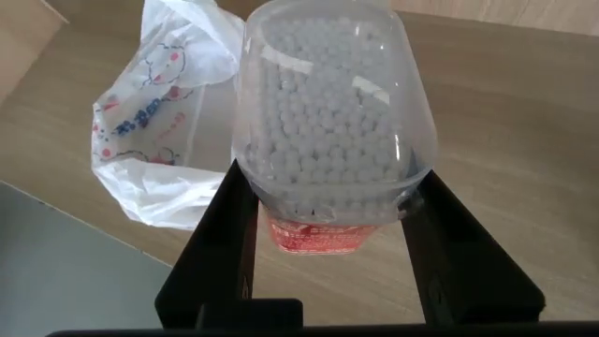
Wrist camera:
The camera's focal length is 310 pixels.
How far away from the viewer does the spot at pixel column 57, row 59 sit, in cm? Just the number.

60.8

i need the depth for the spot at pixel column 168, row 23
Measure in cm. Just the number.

45.7

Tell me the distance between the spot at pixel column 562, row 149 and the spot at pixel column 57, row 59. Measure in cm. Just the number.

85.8

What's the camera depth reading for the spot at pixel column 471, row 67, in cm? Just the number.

42.1

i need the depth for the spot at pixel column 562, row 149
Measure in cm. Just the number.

35.9

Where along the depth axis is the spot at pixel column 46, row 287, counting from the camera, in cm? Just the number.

127.7

